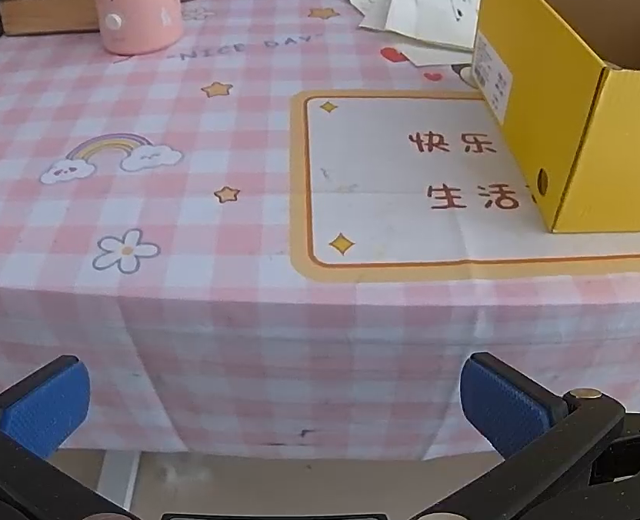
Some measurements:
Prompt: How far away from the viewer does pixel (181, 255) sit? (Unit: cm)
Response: 33.2 cm

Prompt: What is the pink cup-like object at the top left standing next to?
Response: It is next to a brown object at the left edge of the photo.

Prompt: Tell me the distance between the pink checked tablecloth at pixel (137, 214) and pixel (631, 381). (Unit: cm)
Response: 35.8 cm

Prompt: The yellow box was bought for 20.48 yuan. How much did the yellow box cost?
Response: 20.48 yuan

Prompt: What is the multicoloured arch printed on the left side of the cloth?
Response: It is a rainbow with a cloud at each end.

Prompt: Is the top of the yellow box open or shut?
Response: Open

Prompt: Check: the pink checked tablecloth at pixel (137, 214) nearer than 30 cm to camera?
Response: no

